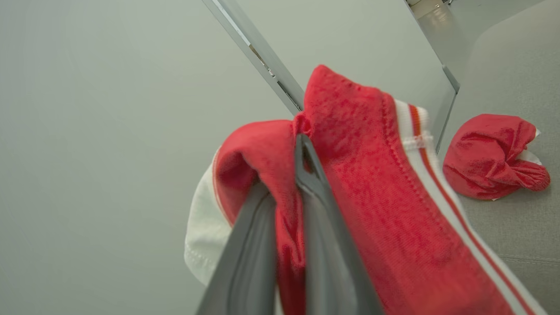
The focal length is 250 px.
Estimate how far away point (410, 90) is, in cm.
109.9
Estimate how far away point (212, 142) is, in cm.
55.7
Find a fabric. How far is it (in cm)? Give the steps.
Location: (486, 173)
Endpoints: (484, 114), (500, 197)
Apparent size = sqrt((500 - 484)^2 + (197 - 114)^2) = 85 px
True size ≈ 14.7 cm
Depth = focal length * true size / apparent size = 250 * 14.7 / 85 = 43.2 cm
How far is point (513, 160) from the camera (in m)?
0.402
